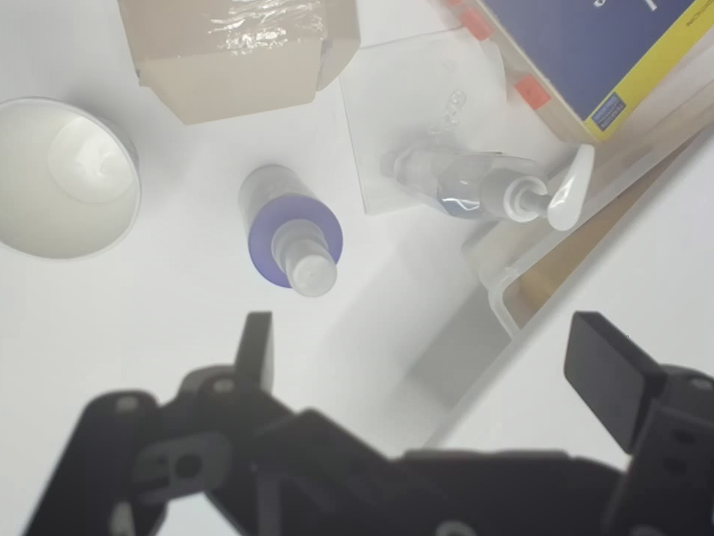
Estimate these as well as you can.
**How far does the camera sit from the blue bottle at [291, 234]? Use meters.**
Around 0.271 metres.

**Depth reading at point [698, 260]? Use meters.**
Around 0.373 metres.

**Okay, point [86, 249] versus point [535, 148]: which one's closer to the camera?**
Point [86, 249].

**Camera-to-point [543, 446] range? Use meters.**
Around 0.390 metres.

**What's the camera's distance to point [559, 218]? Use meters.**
Around 0.287 metres.

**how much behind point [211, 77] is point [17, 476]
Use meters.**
Around 0.104 metres.

